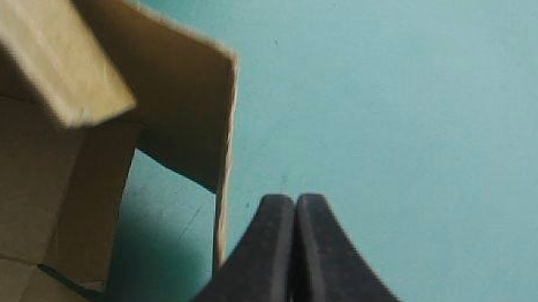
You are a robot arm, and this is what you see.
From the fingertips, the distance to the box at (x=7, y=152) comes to 12.8 in.
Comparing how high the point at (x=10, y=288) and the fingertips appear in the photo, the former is lower.
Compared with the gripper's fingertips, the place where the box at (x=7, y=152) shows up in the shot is higher.
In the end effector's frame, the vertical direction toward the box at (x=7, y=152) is down.
